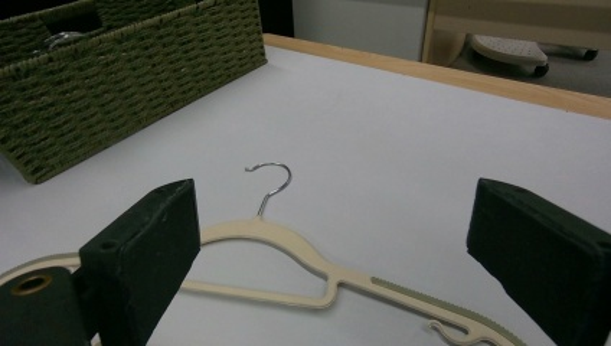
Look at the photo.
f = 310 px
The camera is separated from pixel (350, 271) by 0.228 m.
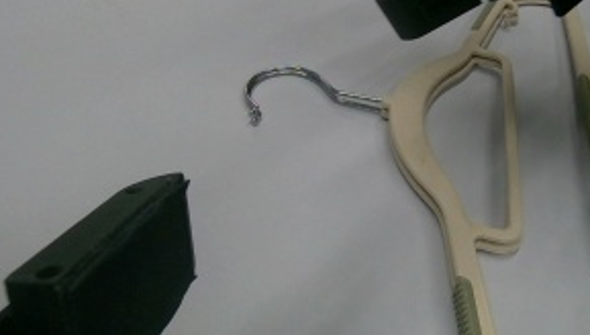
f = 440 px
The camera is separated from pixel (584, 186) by 0.218 m.
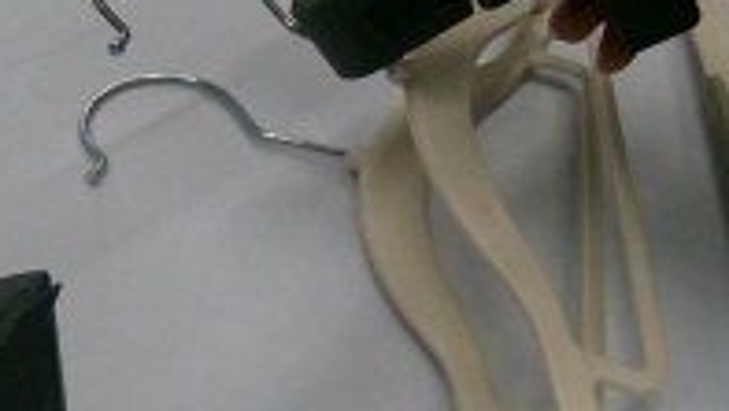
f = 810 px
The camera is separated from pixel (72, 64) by 0.247 m.
